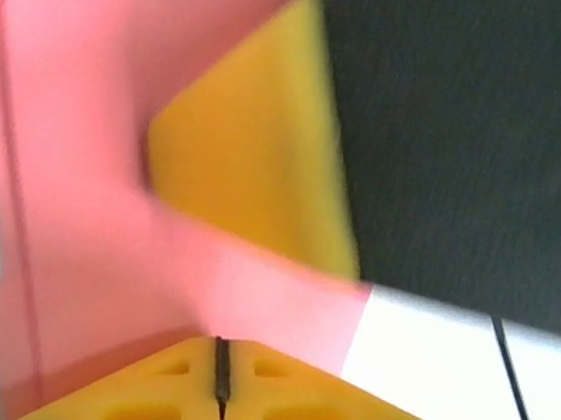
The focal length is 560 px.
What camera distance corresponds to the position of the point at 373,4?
0.202 feet

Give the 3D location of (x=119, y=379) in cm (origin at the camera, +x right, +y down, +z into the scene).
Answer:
(-2.2, 2.3, 7.7)

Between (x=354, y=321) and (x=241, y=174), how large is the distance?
0.061 m

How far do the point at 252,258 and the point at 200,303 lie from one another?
1.4 cm

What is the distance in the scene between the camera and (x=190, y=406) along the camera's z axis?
0.071 metres

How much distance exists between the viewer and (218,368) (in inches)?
3.20

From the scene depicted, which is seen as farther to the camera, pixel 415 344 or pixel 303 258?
pixel 415 344

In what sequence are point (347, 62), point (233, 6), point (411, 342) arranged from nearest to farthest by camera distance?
point (347, 62), point (233, 6), point (411, 342)

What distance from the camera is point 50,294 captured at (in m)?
0.081

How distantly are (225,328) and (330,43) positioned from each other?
58mm

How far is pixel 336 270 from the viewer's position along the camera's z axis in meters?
0.067

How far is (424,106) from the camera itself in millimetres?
62

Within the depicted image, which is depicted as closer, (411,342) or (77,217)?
(77,217)

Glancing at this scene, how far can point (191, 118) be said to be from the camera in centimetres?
7.9

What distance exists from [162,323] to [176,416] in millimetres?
23

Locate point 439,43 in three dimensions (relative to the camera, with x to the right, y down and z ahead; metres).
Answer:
(0.017, -0.018, 0.061)

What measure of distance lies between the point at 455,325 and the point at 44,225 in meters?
0.105

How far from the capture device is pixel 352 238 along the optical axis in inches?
2.62

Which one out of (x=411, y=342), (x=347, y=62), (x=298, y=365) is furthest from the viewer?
(x=411, y=342)

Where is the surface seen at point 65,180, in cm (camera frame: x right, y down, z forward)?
(-3.3, -0.4, 8.3)

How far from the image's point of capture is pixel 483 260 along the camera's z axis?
64 mm

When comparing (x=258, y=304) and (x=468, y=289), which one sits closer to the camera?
(x=468, y=289)
